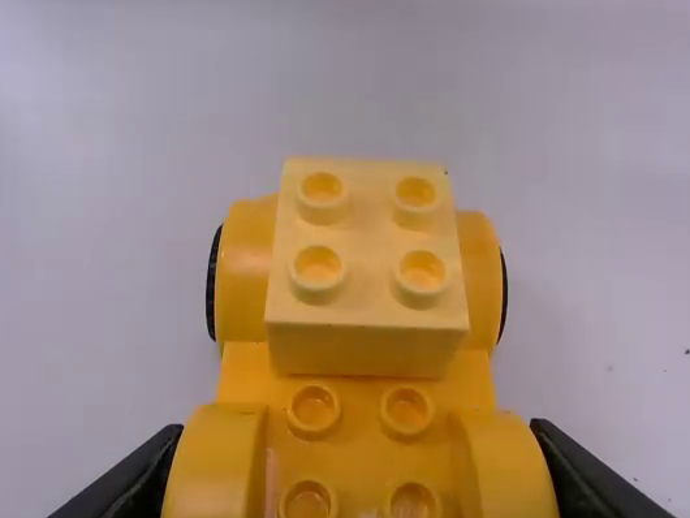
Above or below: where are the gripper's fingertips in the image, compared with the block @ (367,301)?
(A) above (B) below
(B)
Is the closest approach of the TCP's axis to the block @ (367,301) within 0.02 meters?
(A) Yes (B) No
(B)
